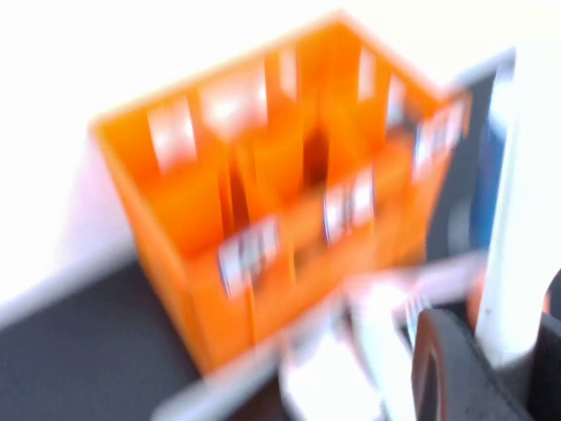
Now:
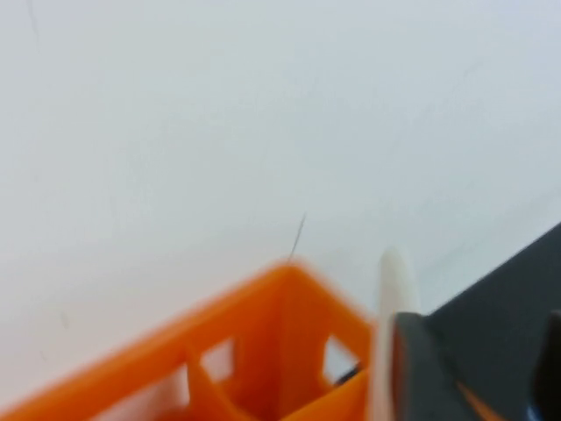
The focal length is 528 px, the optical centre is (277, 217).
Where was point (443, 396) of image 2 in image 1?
on the gripper
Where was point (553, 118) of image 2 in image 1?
out of view
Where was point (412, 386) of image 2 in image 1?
on the gripper
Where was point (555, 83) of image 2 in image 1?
out of view
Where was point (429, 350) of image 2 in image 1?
on the gripper
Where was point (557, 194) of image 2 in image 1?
out of view
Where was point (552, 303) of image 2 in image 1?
out of view
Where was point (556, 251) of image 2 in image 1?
out of view
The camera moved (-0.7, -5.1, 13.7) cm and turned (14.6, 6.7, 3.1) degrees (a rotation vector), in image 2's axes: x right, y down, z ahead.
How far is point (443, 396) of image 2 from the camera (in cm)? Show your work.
Same point in image 1: it moves with the camera, so can't triangulate
Depth ≈ 7.9 cm
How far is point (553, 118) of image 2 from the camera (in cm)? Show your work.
Same point in image 1: out of view, so can't triangulate
Depth ≈ 42.9 cm
